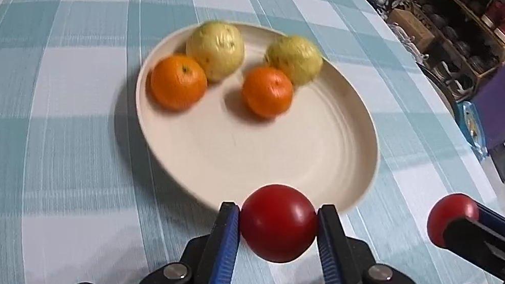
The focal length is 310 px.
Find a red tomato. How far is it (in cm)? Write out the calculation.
Location: (279, 220)
Edges: (250, 194), (305, 249)
Apparent span = √((305 - 250)² + (249 - 194)²) = 78 px
Actual span ≈ 3.1 cm
Depth = focal length × actual span / apparent span = 310 × 3.1 / 78 = 12.3 cm
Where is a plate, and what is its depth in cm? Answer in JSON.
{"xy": [217, 149], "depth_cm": 21.8}
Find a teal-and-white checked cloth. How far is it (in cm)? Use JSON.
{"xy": [22, 183], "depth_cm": 14.4}
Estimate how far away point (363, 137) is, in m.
0.268
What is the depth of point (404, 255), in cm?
23.2
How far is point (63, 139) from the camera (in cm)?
17.4
